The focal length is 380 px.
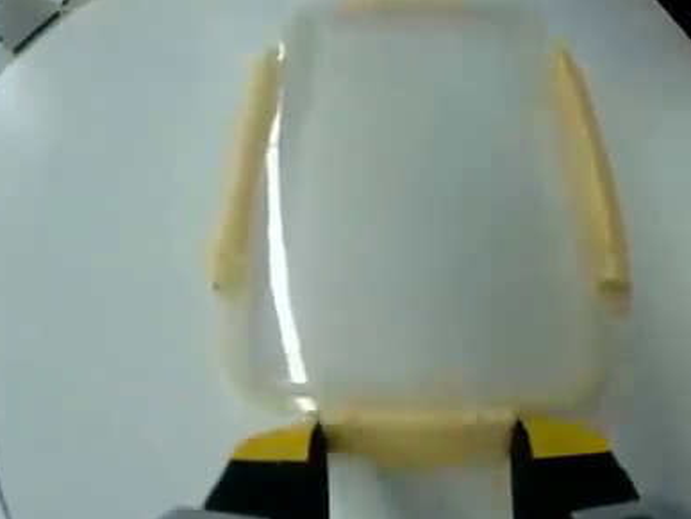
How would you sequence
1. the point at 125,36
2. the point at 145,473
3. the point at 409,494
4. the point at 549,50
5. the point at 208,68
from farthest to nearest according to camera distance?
the point at 125,36 > the point at 208,68 > the point at 549,50 > the point at 145,473 > the point at 409,494

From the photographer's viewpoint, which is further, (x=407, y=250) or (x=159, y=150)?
(x=159, y=150)

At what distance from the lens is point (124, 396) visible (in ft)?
0.468

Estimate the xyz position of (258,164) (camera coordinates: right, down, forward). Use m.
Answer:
(-0.040, -0.041, 0.160)

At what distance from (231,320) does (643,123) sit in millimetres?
207

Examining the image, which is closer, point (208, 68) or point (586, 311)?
point (586, 311)

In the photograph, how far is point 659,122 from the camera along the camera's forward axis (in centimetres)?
13.0

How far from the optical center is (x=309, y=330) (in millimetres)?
134

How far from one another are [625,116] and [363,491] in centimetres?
19.9

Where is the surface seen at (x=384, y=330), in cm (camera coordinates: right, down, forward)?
(1.3, 2.5, 12.9)

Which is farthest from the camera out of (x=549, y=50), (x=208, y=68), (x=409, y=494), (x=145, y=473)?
(x=208, y=68)

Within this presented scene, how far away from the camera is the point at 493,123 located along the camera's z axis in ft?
0.474

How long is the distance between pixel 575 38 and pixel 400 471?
227mm

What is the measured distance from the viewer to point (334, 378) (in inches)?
5.03

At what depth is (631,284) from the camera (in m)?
0.114

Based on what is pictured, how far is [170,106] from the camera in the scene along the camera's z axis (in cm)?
18.7

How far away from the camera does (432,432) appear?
113 millimetres

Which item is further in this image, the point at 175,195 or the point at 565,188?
the point at 175,195

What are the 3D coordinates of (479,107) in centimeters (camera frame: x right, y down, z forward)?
(5.7, -6.7, 14.8)

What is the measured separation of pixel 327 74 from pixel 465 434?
0.167 m

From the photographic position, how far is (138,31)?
23.2cm

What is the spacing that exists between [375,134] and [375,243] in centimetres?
4.9

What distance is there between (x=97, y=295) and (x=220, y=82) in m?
0.128
